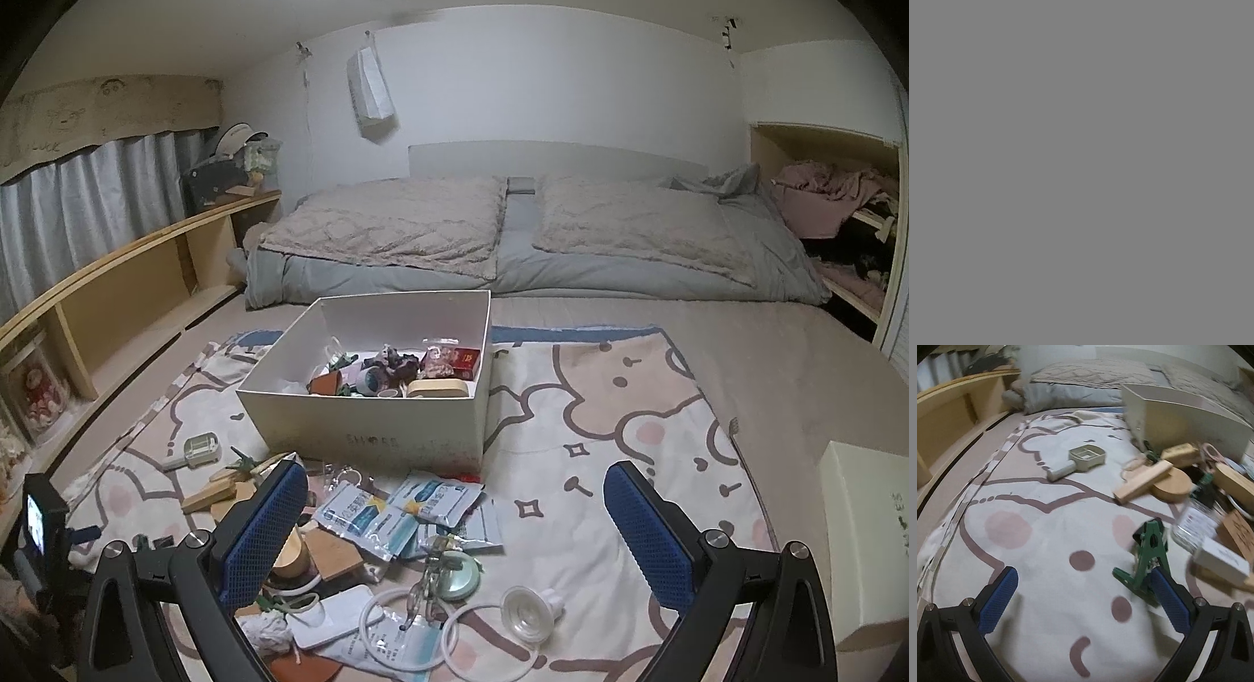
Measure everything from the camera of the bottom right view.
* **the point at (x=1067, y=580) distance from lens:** 128 mm
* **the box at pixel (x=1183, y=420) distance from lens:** 216 mm
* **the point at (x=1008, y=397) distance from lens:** 621 mm
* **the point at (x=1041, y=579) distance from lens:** 128 mm
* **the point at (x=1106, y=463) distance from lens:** 263 mm
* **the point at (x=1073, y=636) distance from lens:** 92 mm
